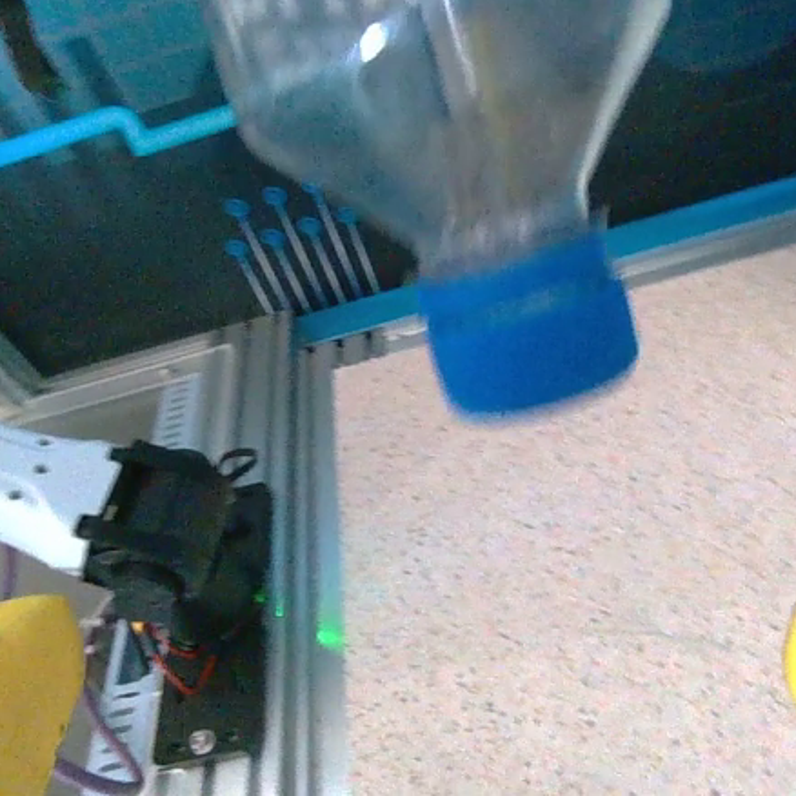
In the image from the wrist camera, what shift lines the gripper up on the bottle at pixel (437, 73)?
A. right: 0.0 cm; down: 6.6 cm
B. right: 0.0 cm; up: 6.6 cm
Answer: B
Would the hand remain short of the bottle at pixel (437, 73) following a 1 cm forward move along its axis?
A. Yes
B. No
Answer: A
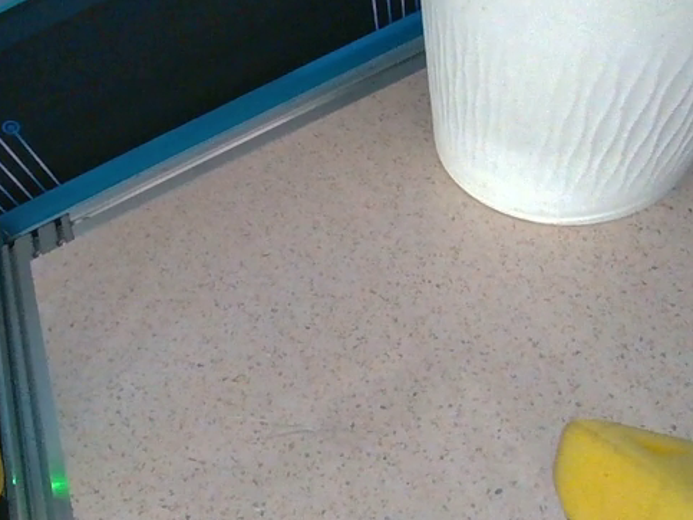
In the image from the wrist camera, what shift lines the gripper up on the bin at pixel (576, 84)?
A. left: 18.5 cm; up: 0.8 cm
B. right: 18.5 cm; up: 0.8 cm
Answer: B
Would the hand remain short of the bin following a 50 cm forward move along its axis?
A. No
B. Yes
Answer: A
